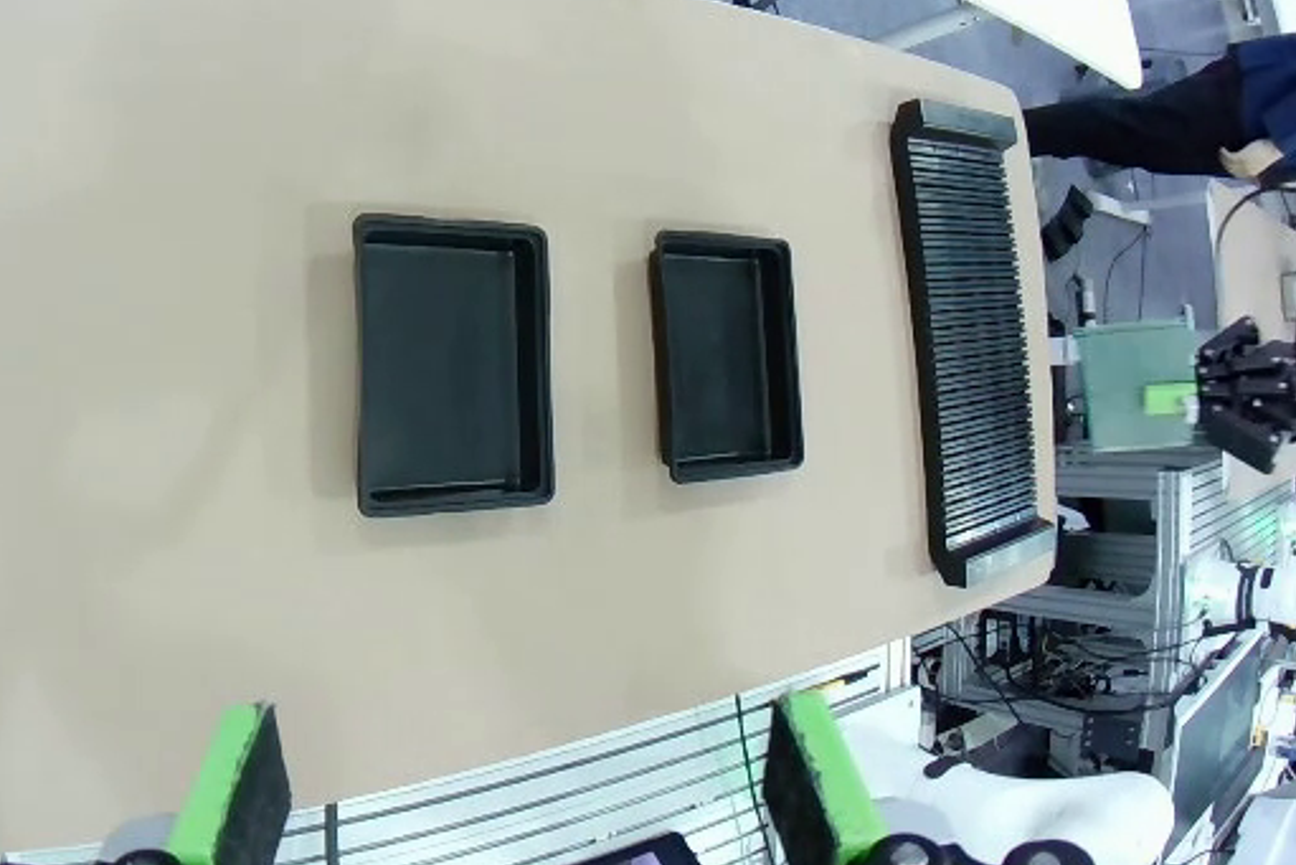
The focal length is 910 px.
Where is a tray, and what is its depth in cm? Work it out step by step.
Position in the image: (455, 432)
Edge pixels: (362, 366), (547, 364)
Size in the image = √((547 - 362)² + (366 - 364)²) = 185 px
Physical size ≈ 12.6 cm
Depth = focal length · physical size / size in the image = 910 · 12.6 / 185 = 62.0 cm
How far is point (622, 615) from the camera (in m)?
0.687
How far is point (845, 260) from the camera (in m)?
0.794
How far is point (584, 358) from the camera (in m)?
0.667
